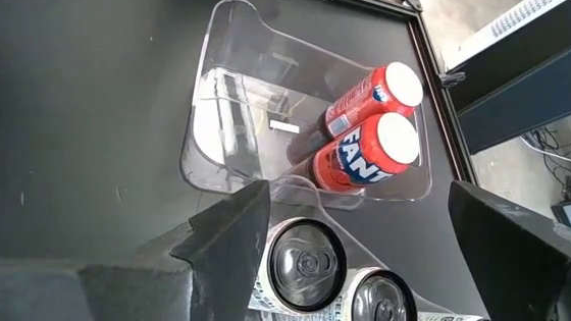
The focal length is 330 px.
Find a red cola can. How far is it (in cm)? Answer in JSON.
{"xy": [387, 92], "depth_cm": 34.9}
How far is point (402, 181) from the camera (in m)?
0.47
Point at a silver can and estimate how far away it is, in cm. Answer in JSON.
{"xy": [301, 271], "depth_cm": 19.7}
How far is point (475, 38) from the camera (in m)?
2.20
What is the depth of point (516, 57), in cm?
138.9
